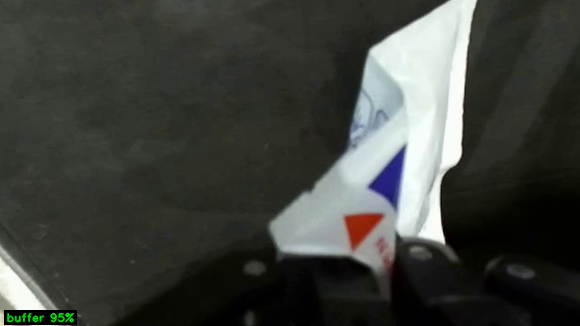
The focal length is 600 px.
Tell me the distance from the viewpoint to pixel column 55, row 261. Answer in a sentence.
Its depth is about 256 millimeters.
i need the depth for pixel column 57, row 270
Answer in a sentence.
It's 261 millimeters away.
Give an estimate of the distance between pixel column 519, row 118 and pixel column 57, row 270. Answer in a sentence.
I'd say 211 millimeters.
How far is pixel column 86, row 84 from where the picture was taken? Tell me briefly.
195 millimeters or so.
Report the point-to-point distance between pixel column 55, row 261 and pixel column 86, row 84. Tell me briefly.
99 millimeters
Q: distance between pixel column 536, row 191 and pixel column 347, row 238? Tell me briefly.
Roughly 202 millimeters.
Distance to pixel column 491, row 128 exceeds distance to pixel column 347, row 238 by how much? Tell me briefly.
129 millimeters behind.
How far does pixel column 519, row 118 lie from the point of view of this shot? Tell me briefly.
Looks like 260 millimeters.
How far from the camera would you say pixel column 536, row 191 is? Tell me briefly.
About 303 millimeters.
